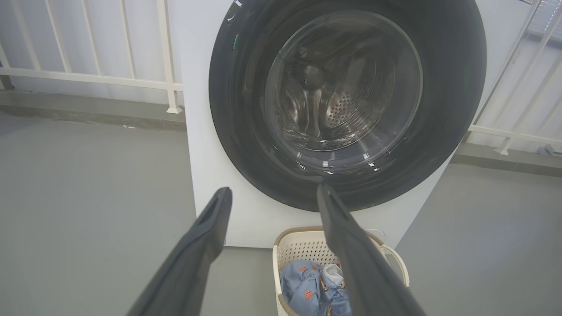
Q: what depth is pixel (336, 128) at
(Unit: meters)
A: About 0.483 meters.
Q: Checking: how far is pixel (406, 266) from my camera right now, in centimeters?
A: About 64.1 centimeters.
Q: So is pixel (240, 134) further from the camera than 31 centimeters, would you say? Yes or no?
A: Yes.
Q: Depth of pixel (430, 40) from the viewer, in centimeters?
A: About 33.1 centimeters.
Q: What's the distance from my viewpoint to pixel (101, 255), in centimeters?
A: About 55.4 centimeters.
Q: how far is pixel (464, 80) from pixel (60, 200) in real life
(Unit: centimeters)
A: About 111.2 centimeters.
